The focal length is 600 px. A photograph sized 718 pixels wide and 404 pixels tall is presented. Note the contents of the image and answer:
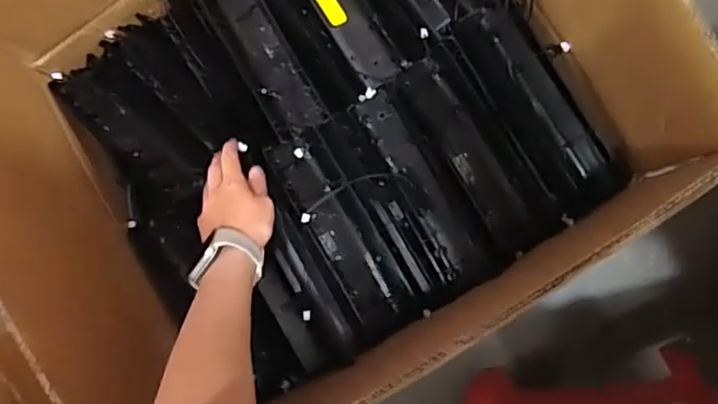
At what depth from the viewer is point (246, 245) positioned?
53.2 cm

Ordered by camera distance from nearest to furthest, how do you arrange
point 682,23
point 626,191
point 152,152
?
point 682,23, point 626,191, point 152,152

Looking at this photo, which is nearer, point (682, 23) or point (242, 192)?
point (682, 23)

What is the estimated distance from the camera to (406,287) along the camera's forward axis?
0.70 m

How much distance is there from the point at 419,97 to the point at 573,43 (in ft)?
0.58

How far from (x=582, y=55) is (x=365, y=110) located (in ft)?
0.81

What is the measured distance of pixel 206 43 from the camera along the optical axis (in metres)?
0.80

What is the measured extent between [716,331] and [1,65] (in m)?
1.03

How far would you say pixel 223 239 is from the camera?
53.3cm

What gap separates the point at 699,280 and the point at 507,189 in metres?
0.43

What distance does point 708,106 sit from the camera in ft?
1.46

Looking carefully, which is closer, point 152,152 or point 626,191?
point 626,191

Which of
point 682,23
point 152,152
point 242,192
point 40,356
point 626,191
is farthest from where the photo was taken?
point 152,152

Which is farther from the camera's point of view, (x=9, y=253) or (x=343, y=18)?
(x=343, y=18)

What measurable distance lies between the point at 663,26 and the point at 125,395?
53.9 cm

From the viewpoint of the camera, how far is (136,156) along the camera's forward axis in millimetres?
739

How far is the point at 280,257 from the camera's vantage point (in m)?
0.67

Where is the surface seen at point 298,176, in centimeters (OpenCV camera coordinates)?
(-7.2, -3.1, 72.0)

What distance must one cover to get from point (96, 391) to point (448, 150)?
17.10 inches

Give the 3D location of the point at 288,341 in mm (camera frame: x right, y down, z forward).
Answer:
(-80, 161, 693)

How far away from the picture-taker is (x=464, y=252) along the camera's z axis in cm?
68.9

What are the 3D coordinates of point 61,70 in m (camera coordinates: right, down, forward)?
(-0.391, -0.173, 0.794)

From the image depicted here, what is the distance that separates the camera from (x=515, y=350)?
39.64 inches
